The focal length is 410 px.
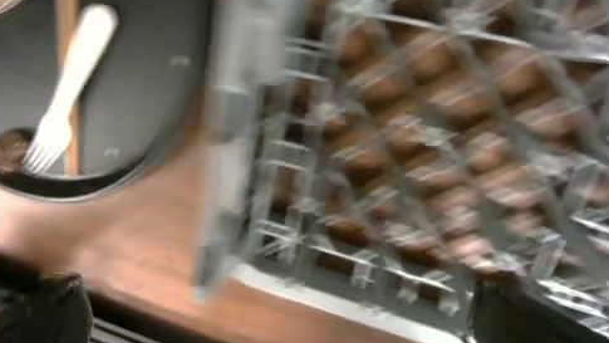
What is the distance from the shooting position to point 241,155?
261mm

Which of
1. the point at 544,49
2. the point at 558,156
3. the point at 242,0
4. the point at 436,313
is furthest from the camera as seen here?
the point at 436,313

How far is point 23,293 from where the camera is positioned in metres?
0.422

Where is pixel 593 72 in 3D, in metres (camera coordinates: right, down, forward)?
(0.173, -0.060, 0.250)

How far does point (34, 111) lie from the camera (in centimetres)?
36.1

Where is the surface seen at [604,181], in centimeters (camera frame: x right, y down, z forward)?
(18.9, 0.6, 26.6)

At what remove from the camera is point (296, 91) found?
0.294 m

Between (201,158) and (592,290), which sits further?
(201,158)

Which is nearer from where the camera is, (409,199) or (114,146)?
(409,199)

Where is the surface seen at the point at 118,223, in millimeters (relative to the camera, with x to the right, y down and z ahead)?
(-180, 50, 386)

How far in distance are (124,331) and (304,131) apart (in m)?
0.289

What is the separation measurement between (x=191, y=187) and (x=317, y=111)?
0.136m

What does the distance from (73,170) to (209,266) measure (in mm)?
200

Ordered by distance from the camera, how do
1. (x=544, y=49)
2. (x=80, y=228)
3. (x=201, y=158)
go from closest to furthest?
(x=544, y=49)
(x=201, y=158)
(x=80, y=228)

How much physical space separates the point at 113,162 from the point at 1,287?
20.9 cm

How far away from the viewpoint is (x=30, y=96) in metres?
0.356

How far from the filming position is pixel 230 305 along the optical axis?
1.260 feet

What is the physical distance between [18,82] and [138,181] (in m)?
0.145

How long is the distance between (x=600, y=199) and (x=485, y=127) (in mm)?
83

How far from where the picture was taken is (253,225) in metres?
0.328

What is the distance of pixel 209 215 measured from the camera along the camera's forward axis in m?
0.236

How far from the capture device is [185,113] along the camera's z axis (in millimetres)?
326
